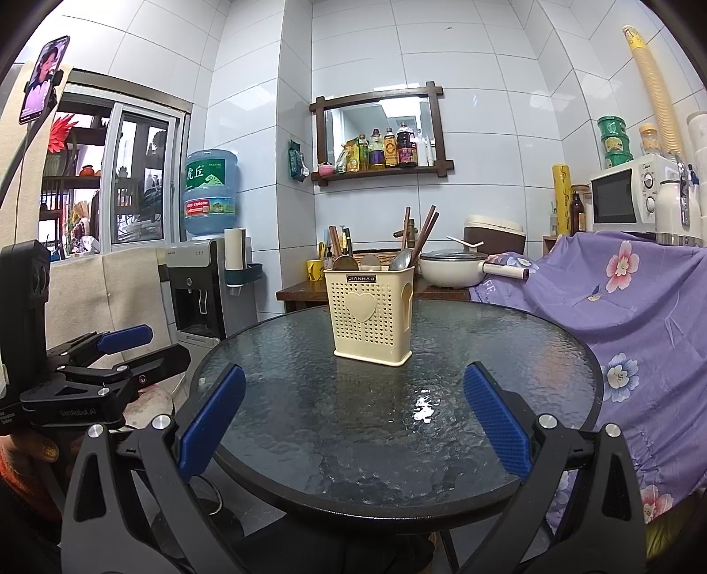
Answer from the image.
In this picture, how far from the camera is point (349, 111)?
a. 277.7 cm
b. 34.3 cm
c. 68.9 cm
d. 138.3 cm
d. 138.3 cm

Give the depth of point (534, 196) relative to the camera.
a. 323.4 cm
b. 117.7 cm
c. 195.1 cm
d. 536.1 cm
b. 117.7 cm

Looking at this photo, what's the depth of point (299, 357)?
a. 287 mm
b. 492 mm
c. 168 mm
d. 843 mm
b. 492 mm

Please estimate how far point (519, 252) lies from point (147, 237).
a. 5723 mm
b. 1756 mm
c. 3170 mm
b. 1756 mm

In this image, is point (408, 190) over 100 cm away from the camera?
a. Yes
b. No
a. Yes

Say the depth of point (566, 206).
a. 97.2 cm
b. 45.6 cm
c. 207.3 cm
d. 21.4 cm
a. 97.2 cm

